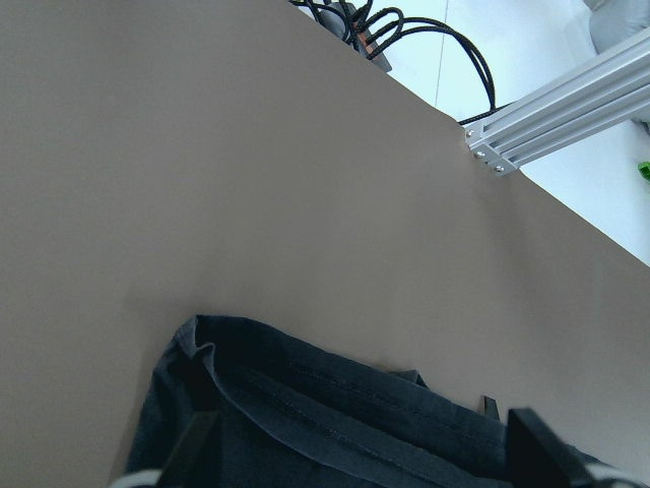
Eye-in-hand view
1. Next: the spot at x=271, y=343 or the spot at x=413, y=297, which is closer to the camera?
The spot at x=271, y=343.
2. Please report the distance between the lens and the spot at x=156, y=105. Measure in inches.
13.3 inches.
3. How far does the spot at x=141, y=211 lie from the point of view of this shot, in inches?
12.1 inches.
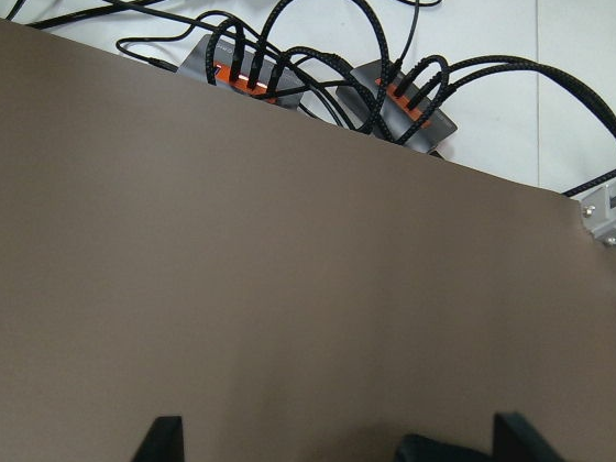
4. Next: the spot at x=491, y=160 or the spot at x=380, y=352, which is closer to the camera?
The spot at x=380, y=352.
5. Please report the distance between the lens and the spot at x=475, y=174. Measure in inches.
14.1 inches.
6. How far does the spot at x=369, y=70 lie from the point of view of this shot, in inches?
17.8 inches.
